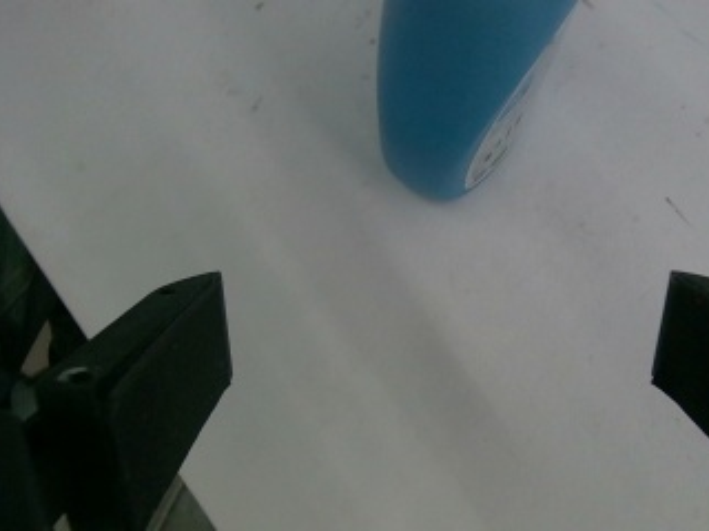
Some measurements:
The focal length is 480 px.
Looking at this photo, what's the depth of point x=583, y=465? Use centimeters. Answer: Maybe 18.9 cm.
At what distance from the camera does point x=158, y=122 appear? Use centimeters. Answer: The camera is 23.3 cm from point x=158, y=122.
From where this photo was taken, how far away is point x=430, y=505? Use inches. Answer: I'd estimate 7.6 in.
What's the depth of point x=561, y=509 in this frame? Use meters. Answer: Close to 0.187 m.
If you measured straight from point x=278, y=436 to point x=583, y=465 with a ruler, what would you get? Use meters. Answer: The distance is about 0.127 m.
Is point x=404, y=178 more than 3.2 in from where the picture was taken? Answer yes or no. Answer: yes
